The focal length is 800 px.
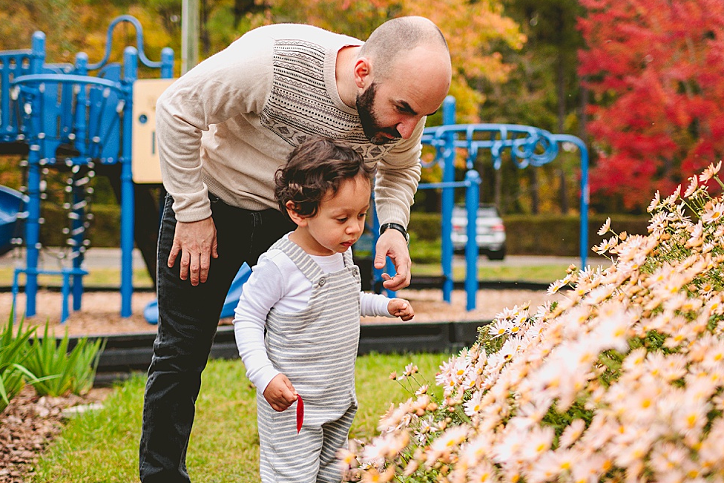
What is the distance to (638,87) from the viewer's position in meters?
16.3

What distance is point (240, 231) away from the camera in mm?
2370

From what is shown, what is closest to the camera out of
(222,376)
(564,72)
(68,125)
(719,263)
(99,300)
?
(719,263)

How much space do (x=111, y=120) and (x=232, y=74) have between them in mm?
5154

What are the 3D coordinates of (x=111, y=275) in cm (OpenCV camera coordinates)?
(-410, 56, 1293)

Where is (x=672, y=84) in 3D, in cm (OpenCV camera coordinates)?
(614, -311, 1613)

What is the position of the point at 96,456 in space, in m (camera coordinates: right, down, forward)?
(-1.11, 0.90, 3.28)

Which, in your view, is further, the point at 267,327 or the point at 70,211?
the point at 70,211

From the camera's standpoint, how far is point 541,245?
22.3 metres

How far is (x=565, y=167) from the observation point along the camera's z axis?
24.6 metres

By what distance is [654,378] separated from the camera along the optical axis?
1.19 meters

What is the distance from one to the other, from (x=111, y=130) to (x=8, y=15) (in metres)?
9.92

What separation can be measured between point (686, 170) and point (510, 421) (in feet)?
52.4

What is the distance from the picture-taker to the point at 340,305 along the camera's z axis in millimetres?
2159

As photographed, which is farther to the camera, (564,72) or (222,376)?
(564,72)

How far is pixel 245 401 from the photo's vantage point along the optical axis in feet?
13.9

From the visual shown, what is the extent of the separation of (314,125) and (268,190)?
257mm

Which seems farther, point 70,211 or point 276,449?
point 70,211

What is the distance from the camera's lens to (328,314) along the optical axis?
213cm

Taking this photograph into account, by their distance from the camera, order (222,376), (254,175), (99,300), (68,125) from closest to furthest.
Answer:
(254,175)
(222,376)
(68,125)
(99,300)

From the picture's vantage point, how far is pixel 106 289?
9.91 meters

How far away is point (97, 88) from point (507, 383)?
20.4 feet

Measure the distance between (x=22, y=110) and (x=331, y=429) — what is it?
591cm
